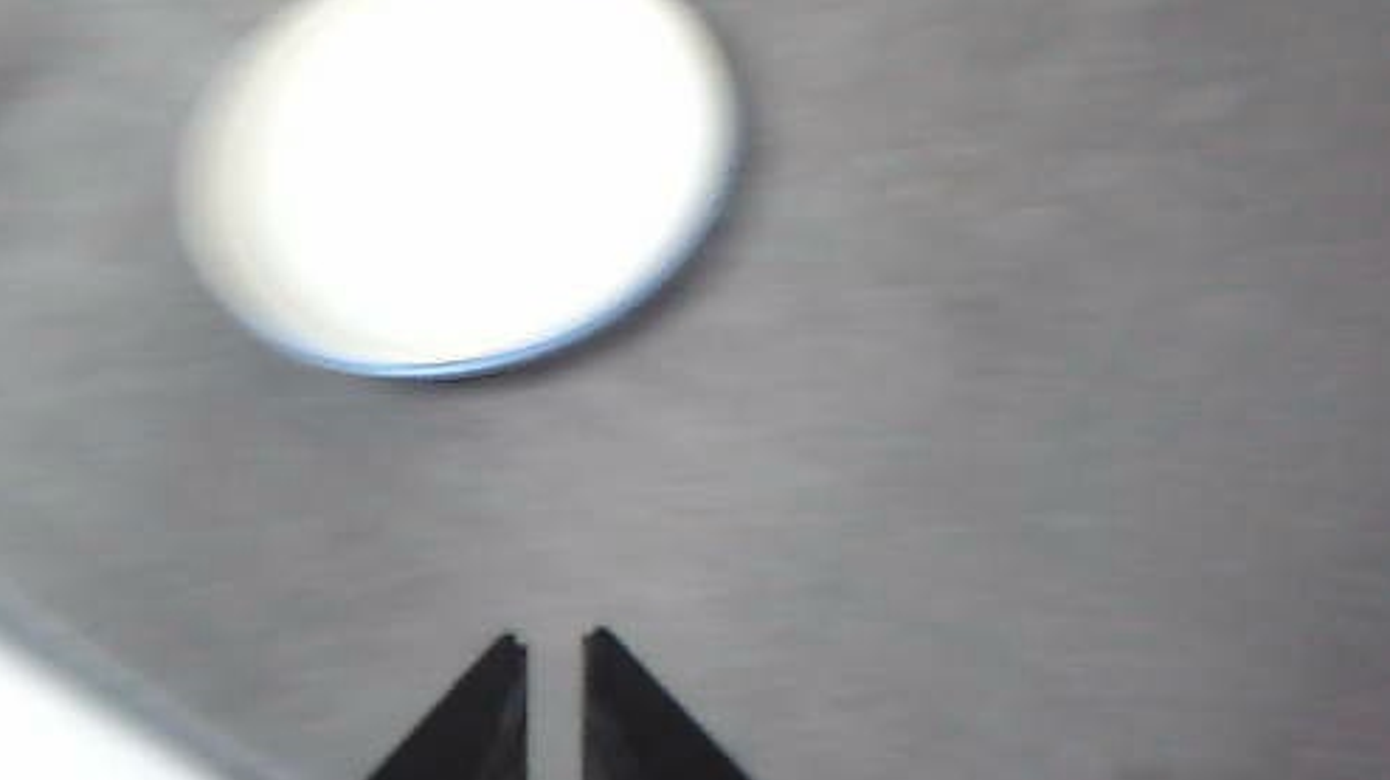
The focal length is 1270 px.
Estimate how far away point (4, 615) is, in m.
0.464
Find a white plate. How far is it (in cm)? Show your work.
Location: (457, 153)
Endpoints: (181, 161), (735, 161)
Apparent size = 735 - 181 = 554 px
True size ≈ 24.6 cm
Depth = focal length * true size / apparent size = 1270 * 24.6 / 554 = 56.4 cm
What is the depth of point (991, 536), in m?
0.404
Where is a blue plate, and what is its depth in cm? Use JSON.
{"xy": [597, 322], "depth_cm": 46.2}
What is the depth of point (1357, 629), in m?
0.369
